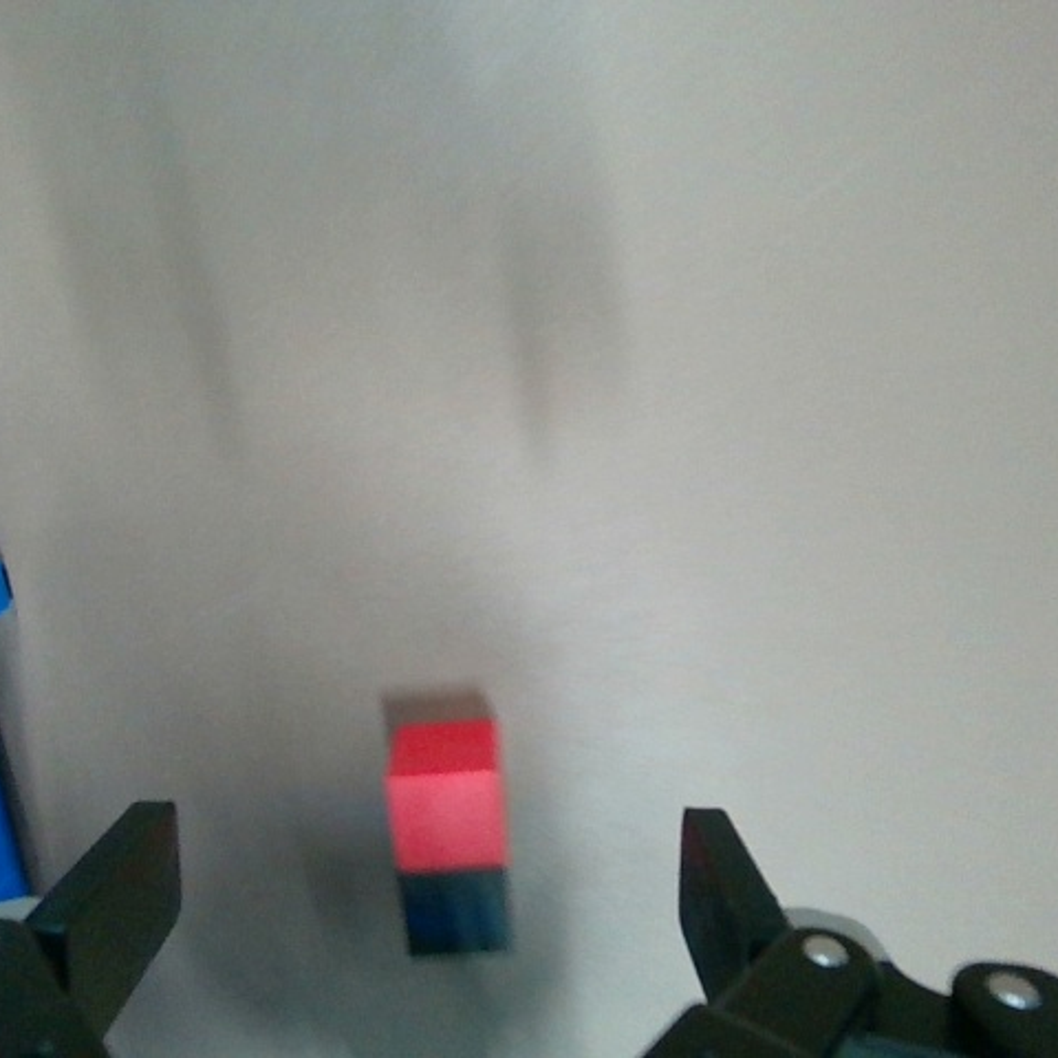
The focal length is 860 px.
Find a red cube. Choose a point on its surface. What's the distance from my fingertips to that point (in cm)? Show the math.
Where the fingertips would meet: pixel (431, 861), depth ≈ 16.4 cm
Red cube: pixel (444, 799), depth ≈ 25.1 cm
Ahead = object depth - fingertip depth = 25.1 - 16.4 = 8.7 cm
Right of the fingertips ≈ -0.2 cm
Down from the fingertips ≈ 1.4 cm
Distance = √(ahead² + right² + down²) = √(8.7² + (-0.2)² + 1.4²) = 8.8 cm
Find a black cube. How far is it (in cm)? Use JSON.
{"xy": [452, 911], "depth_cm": 26.2}
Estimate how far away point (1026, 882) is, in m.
0.289
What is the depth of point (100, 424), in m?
0.268
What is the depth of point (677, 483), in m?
0.270
